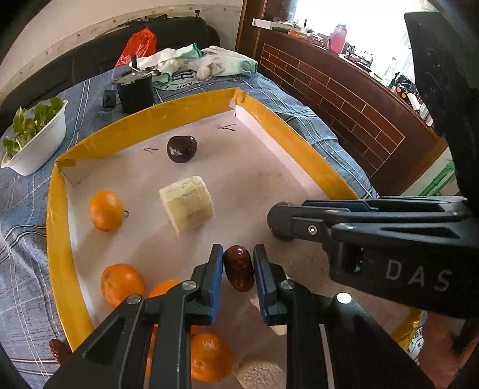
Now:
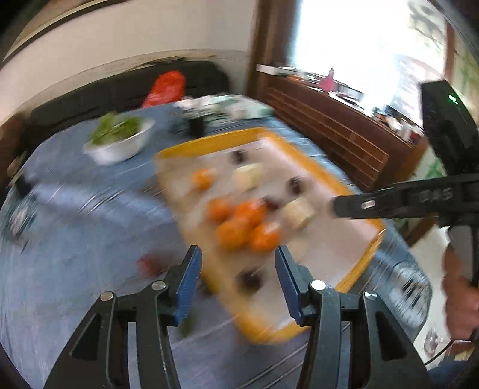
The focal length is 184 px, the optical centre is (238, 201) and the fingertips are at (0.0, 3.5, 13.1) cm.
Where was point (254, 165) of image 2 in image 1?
[195, 179]
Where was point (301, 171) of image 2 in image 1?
[302, 178]
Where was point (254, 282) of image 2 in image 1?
out of view
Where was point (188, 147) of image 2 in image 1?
[96, 141]
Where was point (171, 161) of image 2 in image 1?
[75, 169]
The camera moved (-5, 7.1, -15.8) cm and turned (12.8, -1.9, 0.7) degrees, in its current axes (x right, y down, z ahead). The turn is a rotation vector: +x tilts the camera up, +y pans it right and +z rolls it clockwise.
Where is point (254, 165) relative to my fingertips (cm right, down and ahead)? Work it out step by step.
Same point in image 1: (195, 179)
Lens distortion: small
With the camera's turn undone = (195, 179) rotated by (-12.8, 1.9, -0.7) degrees = (201, 221)
Shift in y = 221 - 165 = 56 px
Pixels from centre = 221 - 201 = 20 px
Depth = (focal length * move down - pixels from centre * move ahead) / shift = (184 * 7.1 - 20 * (-15.8)) / 56 = (1306.4 - (-316)) / 56 = 1622.4 / 56 = 29.0 cm
Right of the camera = (x - centre x) * depth / focal length = (254 - 238) * 29.0 / 184 = 2.5 cm
Down from the camera = (y - centre y) * depth / focal length = (165 - 201) * 29.0 / 184 = -5.7 cm
Offset = (right, down, depth) - fingertips = (2.5, -5.7, 29.0) - (0.0, 3.5, 13.1) = (2.5, -9.2, 15.9) cm
Is that point where the fingertips would close? no
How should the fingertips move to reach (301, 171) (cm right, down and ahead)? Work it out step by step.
Same point in image 1: (302, 178)
Lens distortion: small
With the camera's turn undone = (302, 178) rotated by (-12.8, 1.9, -0.7) degrees = (309, 218)
Shift in y = 218 - 171 = 47 px
Pixels from centre = 218 - 201 = 17 px
Depth = (focal length * move down - pixels from centre * move ahead) / shift = (184 * 7.1 - 17 * (-15.8)) / 47 = (1306.4 - (-268.6)) / 47 = 1575 / 47 = 33.5 cm
Right of the camera: about 11.9 cm
Down from the camera: about -5.8 cm
Offset = (right, down, depth) - fingertips = (11.9, -5.8, 33.5) - (0.0, 3.5, 13.1) = (11.9, -9.3, 20.4) cm
Is that point where the fingertips would close? no
